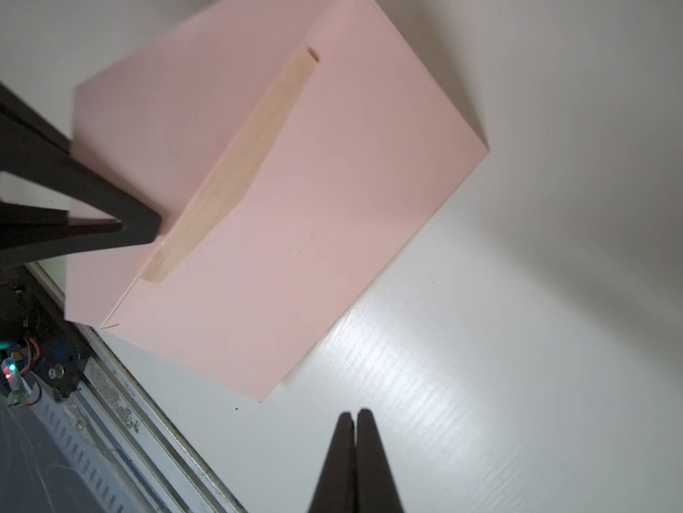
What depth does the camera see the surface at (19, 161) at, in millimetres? The surface at (19, 161) sits about 121 mm away.
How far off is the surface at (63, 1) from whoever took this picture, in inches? Looks like 12.2 in.
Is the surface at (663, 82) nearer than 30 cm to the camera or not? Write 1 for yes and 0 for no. 1
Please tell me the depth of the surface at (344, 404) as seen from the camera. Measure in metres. The surface at (344, 404) sits about 0.225 m away.
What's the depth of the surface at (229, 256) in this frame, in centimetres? The depth is 17.1 cm.
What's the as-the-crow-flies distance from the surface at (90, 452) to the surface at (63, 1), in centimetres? 41.0 cm or so.
